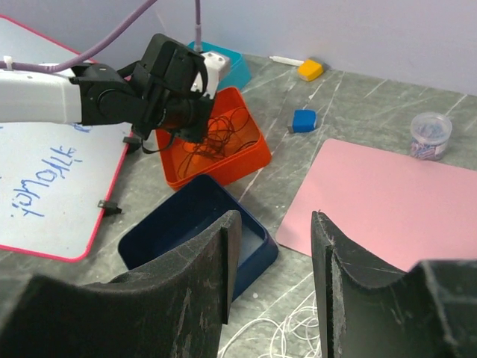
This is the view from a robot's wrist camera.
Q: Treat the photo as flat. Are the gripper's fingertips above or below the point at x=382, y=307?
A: above
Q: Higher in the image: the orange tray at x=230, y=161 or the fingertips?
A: the orange tray at x=230, y=161
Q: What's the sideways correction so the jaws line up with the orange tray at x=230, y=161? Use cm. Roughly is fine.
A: 9 cm to the left
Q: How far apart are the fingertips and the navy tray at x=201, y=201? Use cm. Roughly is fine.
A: 44 cm
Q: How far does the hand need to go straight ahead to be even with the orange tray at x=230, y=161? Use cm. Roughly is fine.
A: 29 cm
